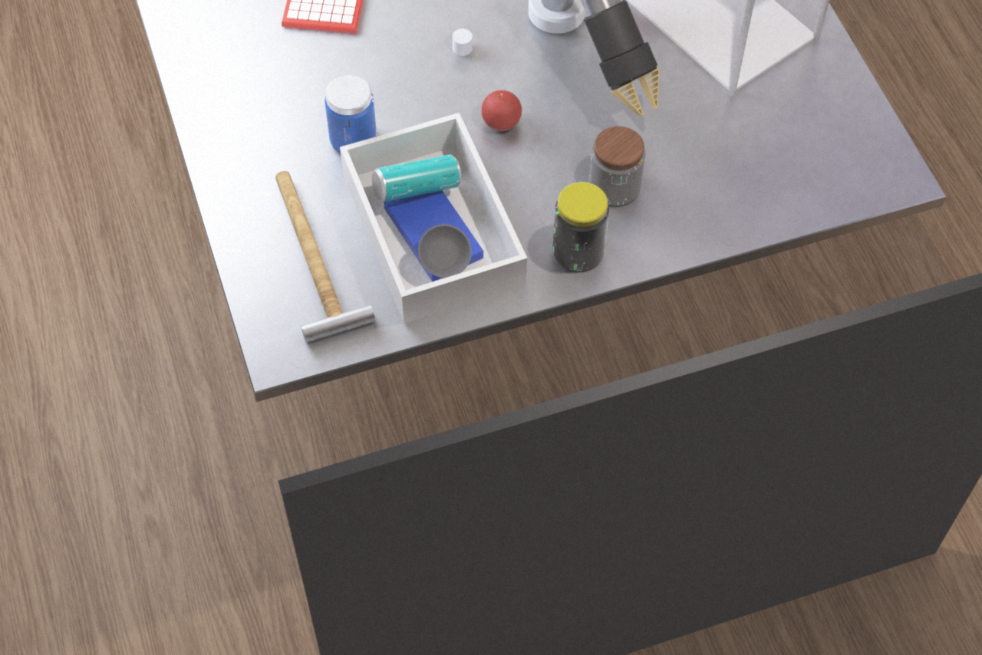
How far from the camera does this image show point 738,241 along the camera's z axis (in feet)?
8.343

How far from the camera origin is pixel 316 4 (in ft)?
9.137

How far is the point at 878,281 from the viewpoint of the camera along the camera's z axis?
3.378m

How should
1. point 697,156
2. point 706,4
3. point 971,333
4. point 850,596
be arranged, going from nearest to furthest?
point 971,333
point 697,156
point 706,4
point 850,596

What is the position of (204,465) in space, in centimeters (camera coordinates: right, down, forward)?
(-55.9, 27.0, 314.3)

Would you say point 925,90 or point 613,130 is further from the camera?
point 925,90

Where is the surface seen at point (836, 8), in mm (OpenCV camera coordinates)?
(812, -751, 3784)

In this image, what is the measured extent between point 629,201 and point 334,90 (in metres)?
0.499

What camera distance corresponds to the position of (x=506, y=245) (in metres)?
2.501

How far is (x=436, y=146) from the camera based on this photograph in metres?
2.619

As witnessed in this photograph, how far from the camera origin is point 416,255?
8.250 ft

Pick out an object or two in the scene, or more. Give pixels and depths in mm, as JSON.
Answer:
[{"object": "bowl", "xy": [444, 251], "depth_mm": 2485}, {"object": "jar", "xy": [617, 164], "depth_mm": 2489}]

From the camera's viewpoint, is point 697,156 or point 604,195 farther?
point 697,156

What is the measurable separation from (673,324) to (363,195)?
40.35 inches

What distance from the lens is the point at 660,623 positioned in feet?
9.404

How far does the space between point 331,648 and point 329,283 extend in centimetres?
55.7

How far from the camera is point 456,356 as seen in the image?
3.277 meters

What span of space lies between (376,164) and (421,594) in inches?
27.41
